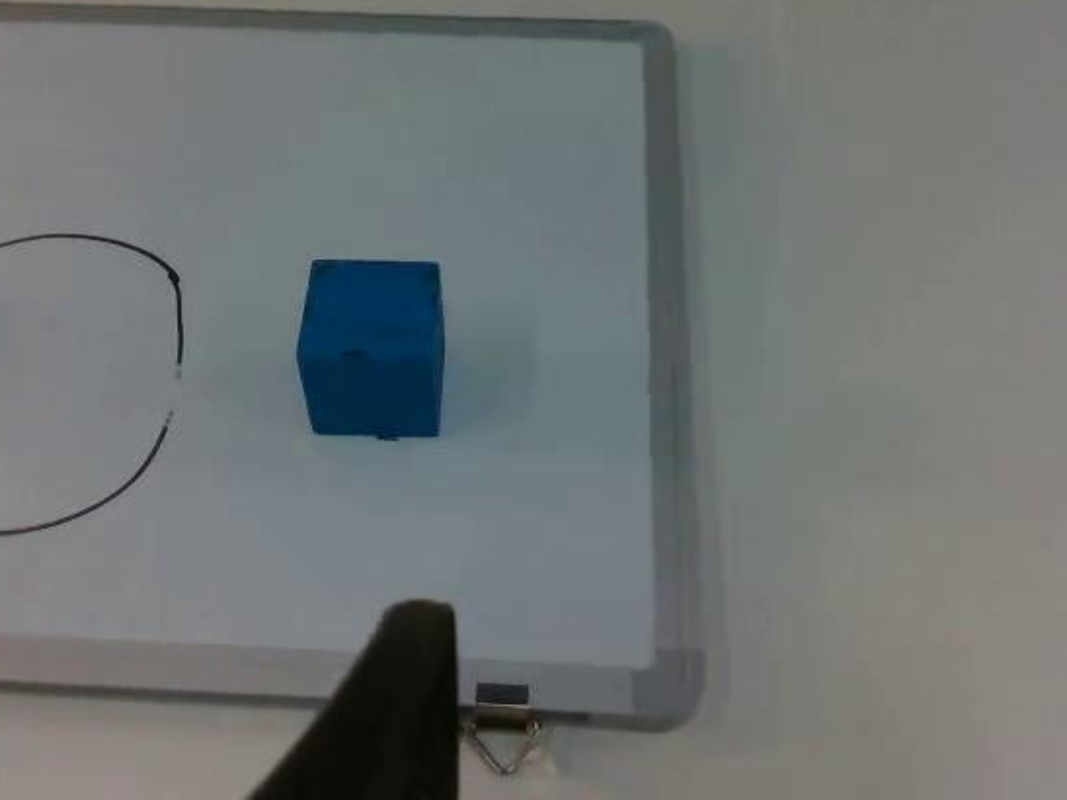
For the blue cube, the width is 5.3 cm.
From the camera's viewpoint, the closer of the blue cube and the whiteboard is the blue cube.
